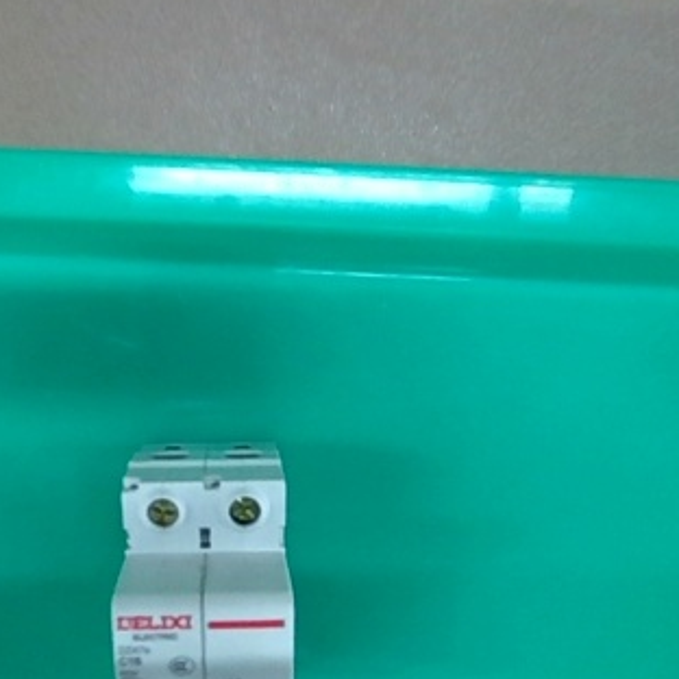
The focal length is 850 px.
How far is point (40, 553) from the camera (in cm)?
22.9
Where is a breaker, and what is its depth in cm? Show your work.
Position in the image: (203, 595)
Edge pixels: (114, 628), (292, 628)
Apparent size = 292 - 114 = 178 px
Physical size ≈ 3.5 cm
Depth = focal length * physical size / apparent size = 850 * 3.5 / 178 = 16.7 cm
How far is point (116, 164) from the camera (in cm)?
17.9
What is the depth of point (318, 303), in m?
0.214
